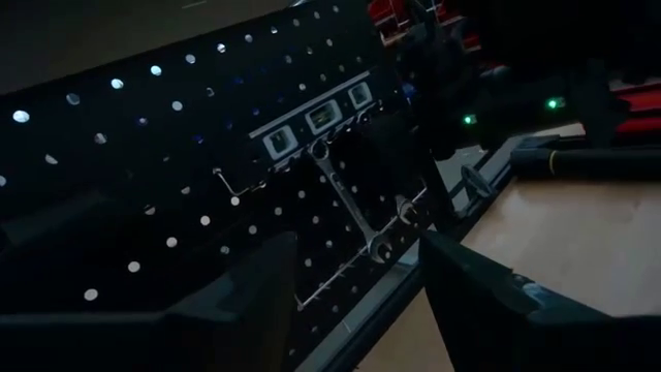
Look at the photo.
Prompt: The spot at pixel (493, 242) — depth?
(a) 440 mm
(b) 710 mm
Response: (a)

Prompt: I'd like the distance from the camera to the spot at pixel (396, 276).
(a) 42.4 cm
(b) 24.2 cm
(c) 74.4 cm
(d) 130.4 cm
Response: (a)

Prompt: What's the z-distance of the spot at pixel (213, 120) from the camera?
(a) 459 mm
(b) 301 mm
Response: (b)

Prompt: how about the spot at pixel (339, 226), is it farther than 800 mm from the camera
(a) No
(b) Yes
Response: (a)

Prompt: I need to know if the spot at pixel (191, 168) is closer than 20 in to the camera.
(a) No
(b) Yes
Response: (b)

